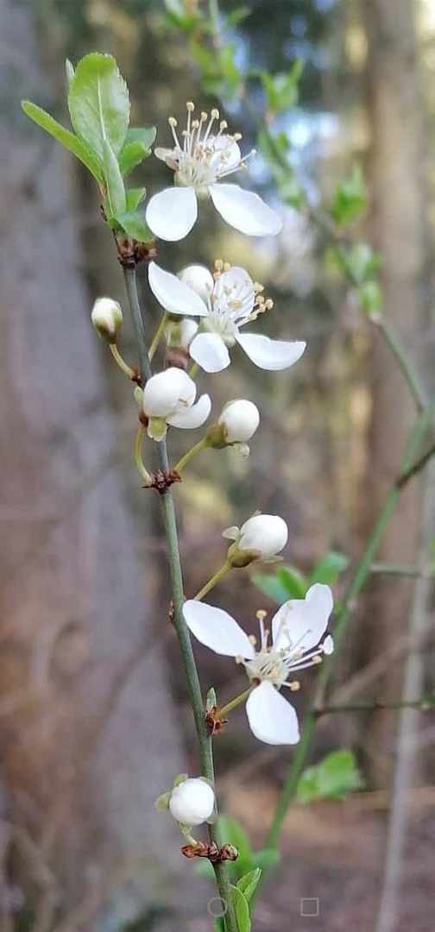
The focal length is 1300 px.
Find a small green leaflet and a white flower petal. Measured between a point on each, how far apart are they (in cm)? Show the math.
Small green leaflet: at (98, 103), depth ≈ 18.1 cm
White flower petal: at (245, 210), depth ≈ 19.8 cm
Offset across the image ≈ 2.4 cm
Depth offset = 19.8 − 18.1 = 1.7 cm
Total distance = √(offset across the image² + depth offset²) = √(2.4² + 1.7²) = 2.9 cm
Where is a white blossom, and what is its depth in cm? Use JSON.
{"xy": [270, 657], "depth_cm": 19.5}
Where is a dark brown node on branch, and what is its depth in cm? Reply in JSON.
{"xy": [211, 852], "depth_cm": 16.9}
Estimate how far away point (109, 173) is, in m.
0.179
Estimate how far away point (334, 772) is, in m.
0.282
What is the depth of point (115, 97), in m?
0.181
